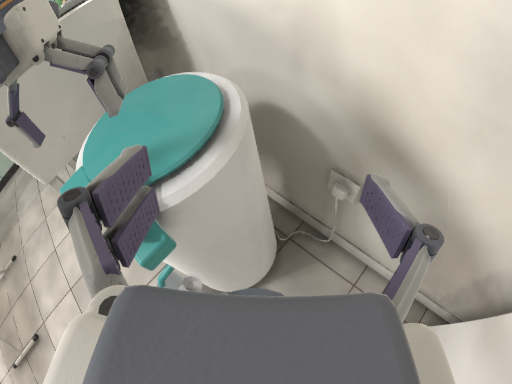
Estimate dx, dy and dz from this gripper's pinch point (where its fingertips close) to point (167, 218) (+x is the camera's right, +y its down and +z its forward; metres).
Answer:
(-0.118, 0.040, 0.175)

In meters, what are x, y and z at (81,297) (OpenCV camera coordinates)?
(-0.819, 0.495, 0.868)

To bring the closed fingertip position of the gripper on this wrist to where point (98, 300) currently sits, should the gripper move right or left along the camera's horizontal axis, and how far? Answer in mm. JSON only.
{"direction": "left", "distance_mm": 37}

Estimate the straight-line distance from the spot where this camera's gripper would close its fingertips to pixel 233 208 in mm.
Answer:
264

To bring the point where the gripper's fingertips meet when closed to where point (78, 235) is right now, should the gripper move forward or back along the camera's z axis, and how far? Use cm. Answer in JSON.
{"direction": "back", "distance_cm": 6.8}

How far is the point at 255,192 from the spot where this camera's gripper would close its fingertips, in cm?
31.9

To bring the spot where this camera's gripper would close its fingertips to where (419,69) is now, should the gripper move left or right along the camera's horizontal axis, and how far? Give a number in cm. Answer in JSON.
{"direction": "right", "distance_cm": 22.2}

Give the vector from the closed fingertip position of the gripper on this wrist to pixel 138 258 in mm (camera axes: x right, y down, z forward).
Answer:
(-136, 81, 118)

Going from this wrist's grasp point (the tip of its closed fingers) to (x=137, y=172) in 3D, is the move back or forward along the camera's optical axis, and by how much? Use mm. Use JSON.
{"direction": "back", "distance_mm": 21}

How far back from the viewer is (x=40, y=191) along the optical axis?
1.301 metres

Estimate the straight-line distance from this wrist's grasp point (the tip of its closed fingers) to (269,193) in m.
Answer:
0.853

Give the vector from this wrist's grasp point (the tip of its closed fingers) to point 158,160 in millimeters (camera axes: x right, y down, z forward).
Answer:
(-131, -37, 173)

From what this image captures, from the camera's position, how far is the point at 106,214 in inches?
3.43

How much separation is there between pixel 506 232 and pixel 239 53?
0.669 m

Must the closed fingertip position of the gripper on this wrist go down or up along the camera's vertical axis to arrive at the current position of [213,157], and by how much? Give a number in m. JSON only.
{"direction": "up", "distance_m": 0.040}

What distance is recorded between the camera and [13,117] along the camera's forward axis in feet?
0.551

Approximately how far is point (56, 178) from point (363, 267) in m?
1.059

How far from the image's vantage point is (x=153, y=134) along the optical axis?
0.336 m

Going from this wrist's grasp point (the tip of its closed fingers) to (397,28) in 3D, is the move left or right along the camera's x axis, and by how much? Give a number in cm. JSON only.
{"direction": "right", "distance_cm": 18.4}

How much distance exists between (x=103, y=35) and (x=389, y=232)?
2.254ft
